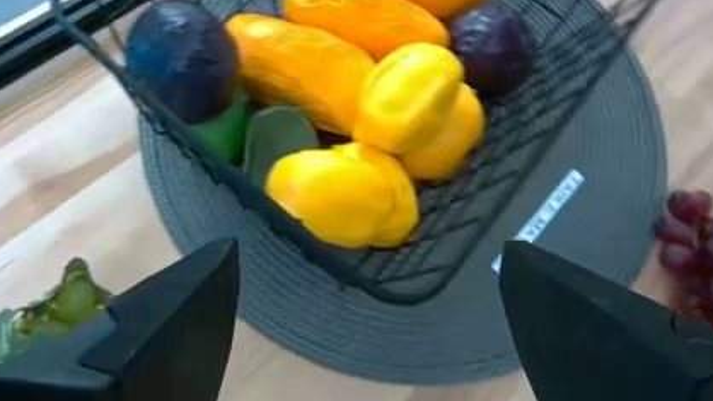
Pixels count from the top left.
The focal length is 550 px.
<question>The gripper must shift which way to line up with the dark round fruit located at 178,53, left or right?</question>
<answer>left</answer>
<question>Do the fingers need to come up or go down in the wrist cam's view to aim at the dark round fruit located at 178,53?</question>
<answer>up</answer>
<question>What forward advance puts the fingertips level with the dark round fruit located at 178,53 (m)? Round it.</question>
<answer>approx. 0.18 meters</answer>
